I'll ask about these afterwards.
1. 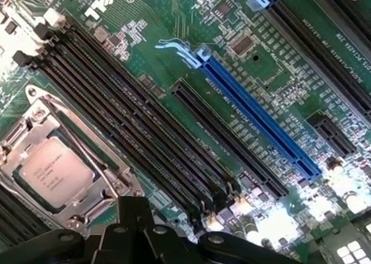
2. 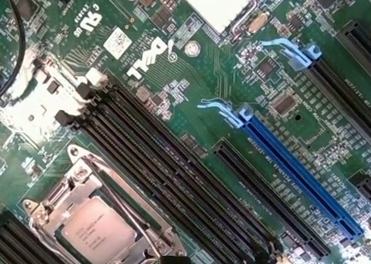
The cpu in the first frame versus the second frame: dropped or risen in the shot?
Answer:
Risen.
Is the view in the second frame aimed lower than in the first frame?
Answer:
No.
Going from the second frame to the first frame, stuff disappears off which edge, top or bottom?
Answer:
Top.
